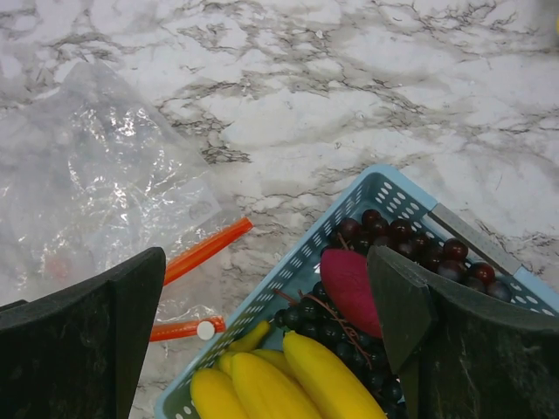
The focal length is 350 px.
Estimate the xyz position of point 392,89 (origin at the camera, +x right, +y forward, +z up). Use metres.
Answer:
(0.131, 0.402, 0.143)

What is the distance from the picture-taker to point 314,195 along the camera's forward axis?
38.9 centimetres

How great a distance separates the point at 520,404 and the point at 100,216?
17.58 inches

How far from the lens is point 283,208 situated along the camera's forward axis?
0.39 metres

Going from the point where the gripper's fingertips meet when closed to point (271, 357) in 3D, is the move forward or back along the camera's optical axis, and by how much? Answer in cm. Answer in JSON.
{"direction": "forward", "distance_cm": 15.0}

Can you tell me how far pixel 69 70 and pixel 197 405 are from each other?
18.28 inches

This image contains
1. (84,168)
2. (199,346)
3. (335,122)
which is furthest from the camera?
(84,168)

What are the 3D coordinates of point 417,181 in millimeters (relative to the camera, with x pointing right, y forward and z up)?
(149, 376, 33)

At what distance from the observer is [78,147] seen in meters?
0.44

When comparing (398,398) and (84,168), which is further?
(84,168)

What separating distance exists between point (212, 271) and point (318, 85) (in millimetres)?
254

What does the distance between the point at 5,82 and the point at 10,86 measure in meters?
0.01

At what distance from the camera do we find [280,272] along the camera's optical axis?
302 mm

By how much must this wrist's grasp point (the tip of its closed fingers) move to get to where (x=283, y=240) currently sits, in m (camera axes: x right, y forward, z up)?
(0.009, 0.234, -0.014)

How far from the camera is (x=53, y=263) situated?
0.41 m

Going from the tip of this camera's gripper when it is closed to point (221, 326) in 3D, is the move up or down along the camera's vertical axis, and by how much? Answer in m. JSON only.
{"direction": "down", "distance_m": 0.078}

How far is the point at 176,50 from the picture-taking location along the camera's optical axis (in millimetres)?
454

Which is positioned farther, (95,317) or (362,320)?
(362,320)

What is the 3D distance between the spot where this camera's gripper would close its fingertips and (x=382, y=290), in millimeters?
50

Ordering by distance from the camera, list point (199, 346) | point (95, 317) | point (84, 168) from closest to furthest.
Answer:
point (95, 317)
point (199, 346)
point (84, 168)

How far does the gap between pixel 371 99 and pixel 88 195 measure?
366 millimetres

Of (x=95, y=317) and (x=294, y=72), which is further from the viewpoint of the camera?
(x=294, y=72)

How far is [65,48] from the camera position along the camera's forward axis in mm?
480

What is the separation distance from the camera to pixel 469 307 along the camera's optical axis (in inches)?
3.09

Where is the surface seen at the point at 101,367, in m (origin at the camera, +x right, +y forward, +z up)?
(-0.050, 0.095, -0.044)

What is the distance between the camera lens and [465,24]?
407mm

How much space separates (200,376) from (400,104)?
350mm
